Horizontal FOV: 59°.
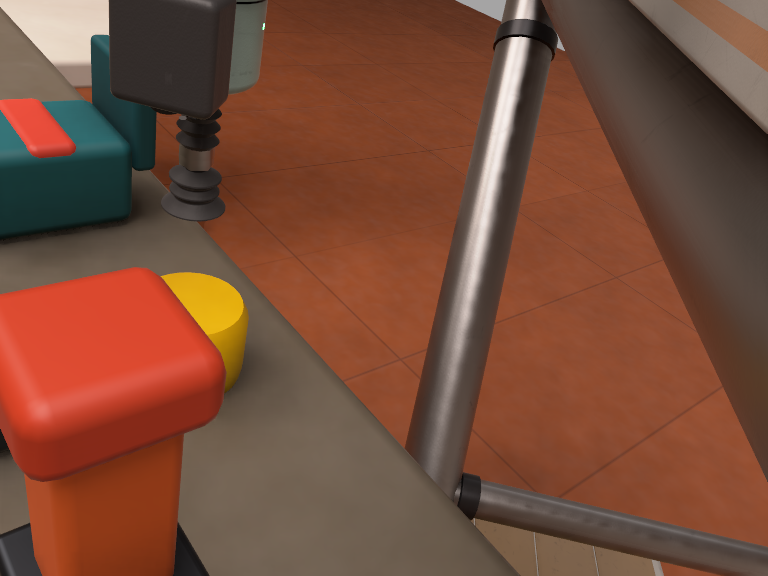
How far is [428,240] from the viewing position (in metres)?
2.021

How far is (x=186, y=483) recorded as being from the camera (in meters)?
0.278

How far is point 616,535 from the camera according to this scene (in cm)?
55.1

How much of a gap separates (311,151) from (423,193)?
1.398 ft

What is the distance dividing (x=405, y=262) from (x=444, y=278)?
4.300 ft

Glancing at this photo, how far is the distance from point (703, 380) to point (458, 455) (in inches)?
55.80

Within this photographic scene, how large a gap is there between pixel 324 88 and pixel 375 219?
1.106 metres

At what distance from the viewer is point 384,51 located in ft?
11.799

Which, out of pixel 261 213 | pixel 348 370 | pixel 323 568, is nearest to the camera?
pixel 323 568

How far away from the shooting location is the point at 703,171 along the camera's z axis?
152mm

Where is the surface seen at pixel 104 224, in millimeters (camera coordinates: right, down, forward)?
(-173, -39, 417)

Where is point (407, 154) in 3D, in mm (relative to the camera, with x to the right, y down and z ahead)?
(88, -500, 2522)

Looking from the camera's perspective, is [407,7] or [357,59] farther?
[407,7]

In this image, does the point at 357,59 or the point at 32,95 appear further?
the point at 357,59

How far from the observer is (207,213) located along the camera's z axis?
26.4 centimetres

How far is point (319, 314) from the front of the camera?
1.610 m

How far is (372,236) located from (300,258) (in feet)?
0.882

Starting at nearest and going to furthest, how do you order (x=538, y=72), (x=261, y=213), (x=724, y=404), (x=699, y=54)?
(x=699, y=54) < (x=538, y=72) < (x=724, y=404) < (x=261, y=213)

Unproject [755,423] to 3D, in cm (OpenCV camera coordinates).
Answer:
(6.1, 2.2, 11.1)

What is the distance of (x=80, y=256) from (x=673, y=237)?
33.3 centimetres

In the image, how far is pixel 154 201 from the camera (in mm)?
451

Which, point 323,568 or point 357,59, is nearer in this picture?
point 323,568

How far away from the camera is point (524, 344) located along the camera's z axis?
1.693 m
